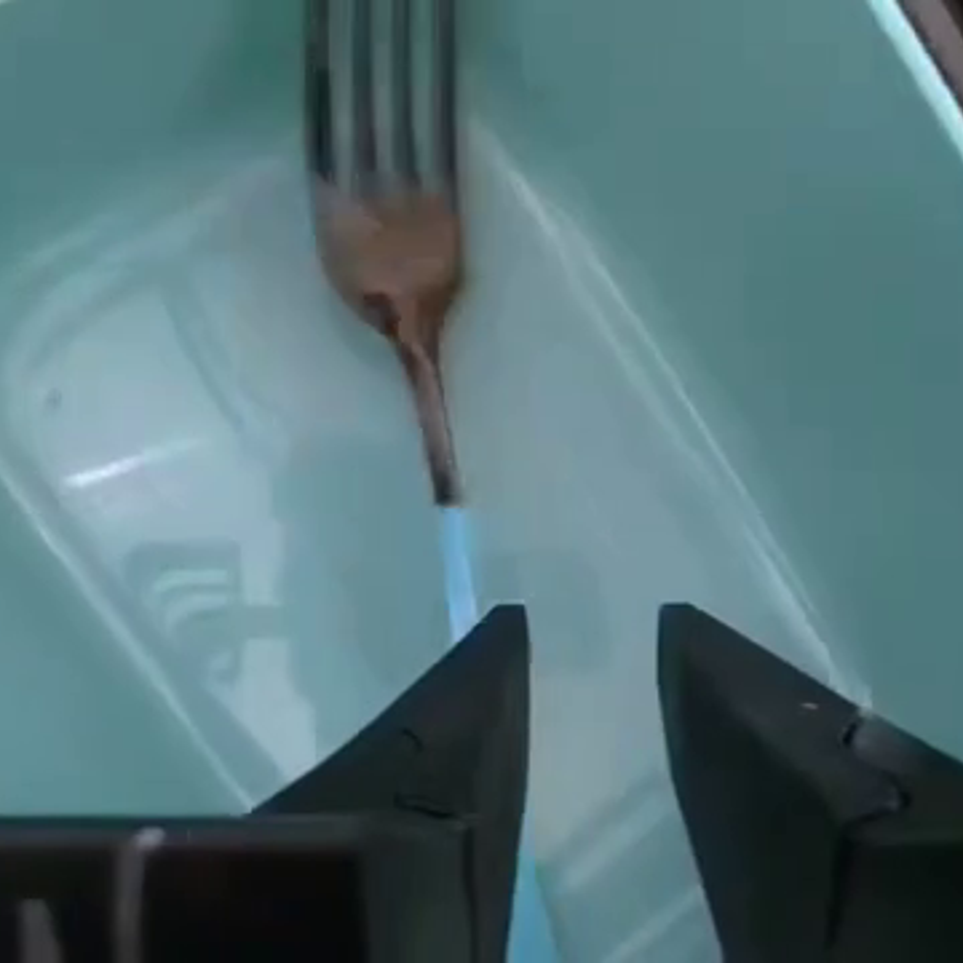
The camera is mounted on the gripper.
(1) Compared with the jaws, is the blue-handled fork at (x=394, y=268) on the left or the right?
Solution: left
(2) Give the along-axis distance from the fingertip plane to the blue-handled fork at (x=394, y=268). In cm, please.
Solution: 6.3 cm
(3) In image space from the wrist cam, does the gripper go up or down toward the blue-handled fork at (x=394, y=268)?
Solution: up
